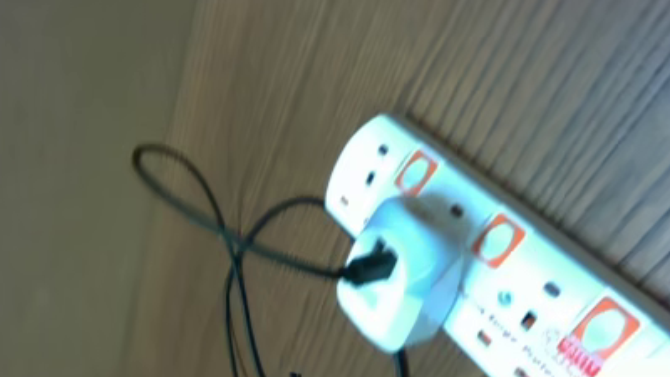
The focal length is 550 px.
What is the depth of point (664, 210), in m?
0.20
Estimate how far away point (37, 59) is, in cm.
44.5
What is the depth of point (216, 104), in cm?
46.5
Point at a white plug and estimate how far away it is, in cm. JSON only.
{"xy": [399, 307], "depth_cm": 24.1}
